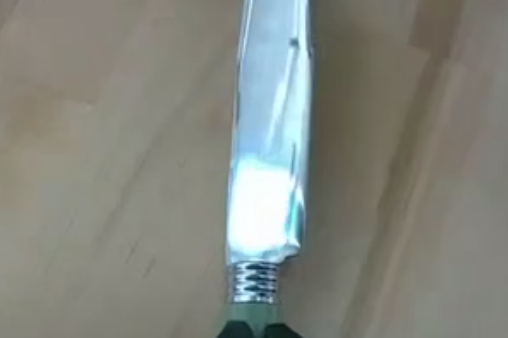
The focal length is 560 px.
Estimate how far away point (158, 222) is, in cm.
12.8
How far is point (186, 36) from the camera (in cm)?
14.1
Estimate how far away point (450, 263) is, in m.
0.125
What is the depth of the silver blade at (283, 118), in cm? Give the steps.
Physical span ≈ 1.5 cm
Edge pixels: (236, 116), (310, 120)
Span in pixels = sqrt((310 - 236)^2 + (120 - 116)^2) = 74 px
Depth = focal length * physical span / span in pixels = 560 * 1.5 / 74 = 11.4 cm
